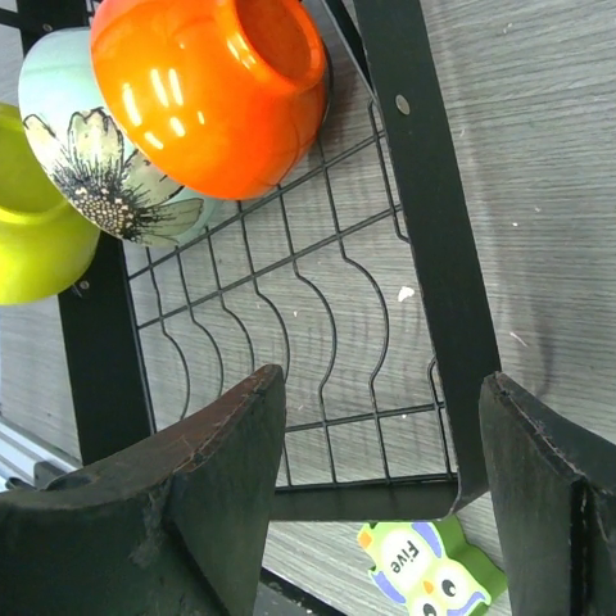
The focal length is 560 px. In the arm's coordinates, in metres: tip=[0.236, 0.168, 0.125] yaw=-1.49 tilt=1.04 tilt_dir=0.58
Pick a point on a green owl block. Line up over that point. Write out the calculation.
Green owl block: at (434, 574)
Spot straight below the gripper: (549, 354)
Offset right in the picture: about -0.050 m
Offset up in the picture: about -0.105 m
Picture right, in the arm's axes = (cos(yaw), sin(yaw)) = (cos(-1.49), sin(-1.49)) = (0.081, -0.997)
Picture up, in the arm's axes = (-sin(yaw), cos(yaw)) = (0.997, 0.081)
Move = offset right * picture right + offset up * picture up = -0.050 * (0.081, -0.997) + (-0.105) * (0.997, 0.081) = (-0.109, 0.041) m
Target = tip + move = (0.236, 0.168) + (-0.109, 0.041) = (0.127, 0.209) m
Distance to move = sqrt((-0.109)^2 + 0.041^2) = 0.116 m
Lined up before the move (within 0.02 m)? 0.116 >= 0.02, so no
